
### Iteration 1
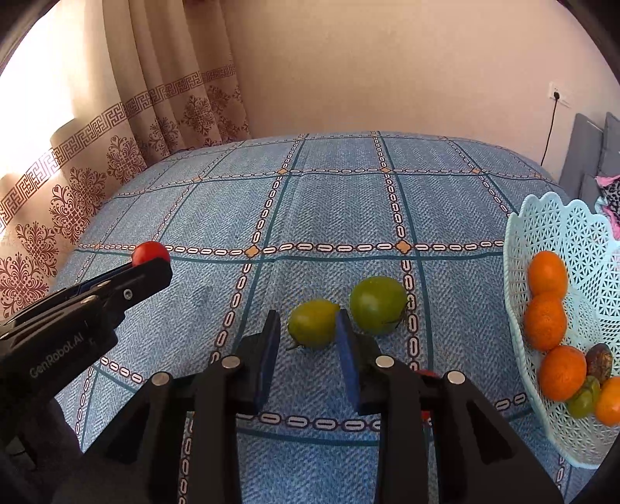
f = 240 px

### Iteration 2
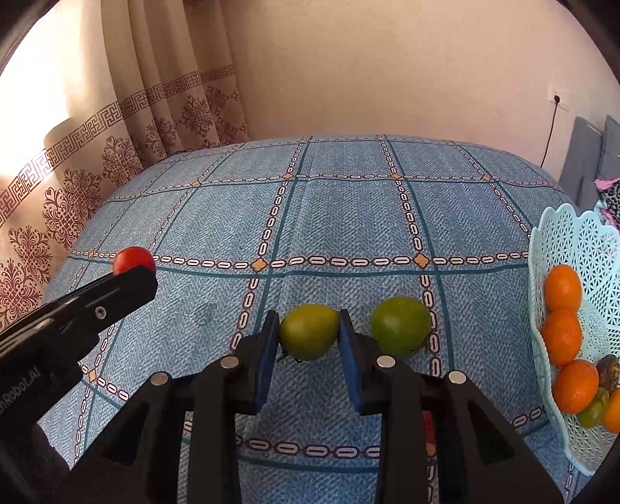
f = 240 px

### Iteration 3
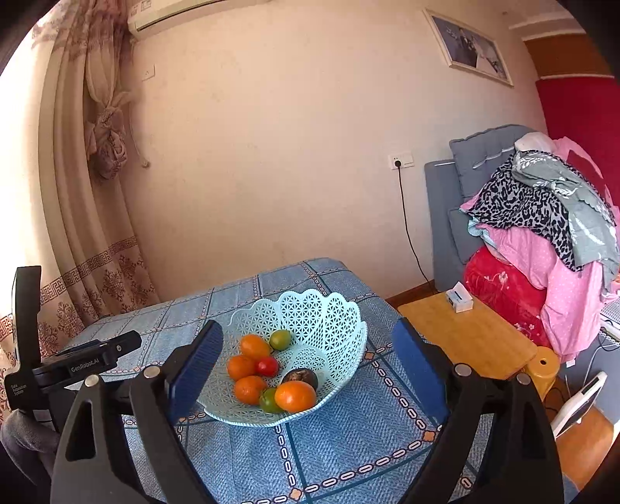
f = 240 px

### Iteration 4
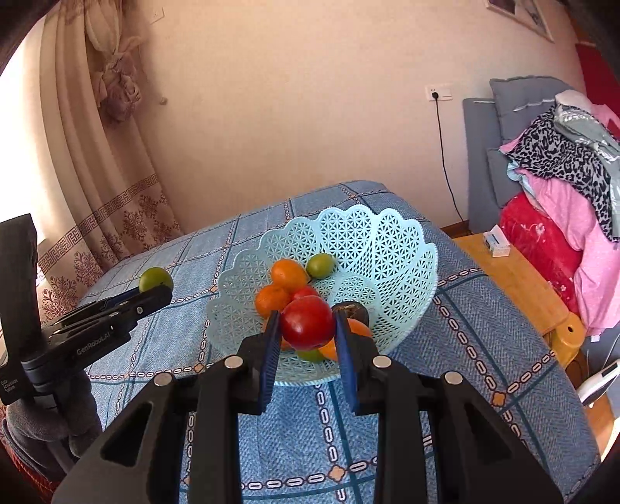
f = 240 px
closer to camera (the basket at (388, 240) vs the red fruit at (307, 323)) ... the red fruit
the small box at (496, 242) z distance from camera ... 763 millimetres
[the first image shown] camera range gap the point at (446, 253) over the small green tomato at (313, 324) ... 54 millimetres
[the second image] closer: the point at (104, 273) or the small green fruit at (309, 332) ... the small green fruit at (309, 332)
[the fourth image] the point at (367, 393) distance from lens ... 65 millimetres
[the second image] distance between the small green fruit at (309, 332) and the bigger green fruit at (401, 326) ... 48 millimetres
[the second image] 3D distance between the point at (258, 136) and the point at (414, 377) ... 1130 millimetres
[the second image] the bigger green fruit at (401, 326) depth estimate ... 112 millimetres
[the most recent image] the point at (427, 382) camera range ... 67 millimetres
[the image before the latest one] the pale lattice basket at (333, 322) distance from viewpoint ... 306 millimetres
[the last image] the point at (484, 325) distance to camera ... 160 millimetres
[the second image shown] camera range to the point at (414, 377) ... 68 millimetres
